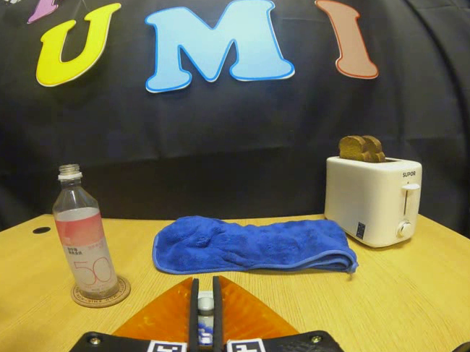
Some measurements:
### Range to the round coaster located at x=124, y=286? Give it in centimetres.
The depth is 29.3 centimeters.

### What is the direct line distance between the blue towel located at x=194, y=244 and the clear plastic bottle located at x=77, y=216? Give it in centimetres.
Close to 23.1 centimeters.

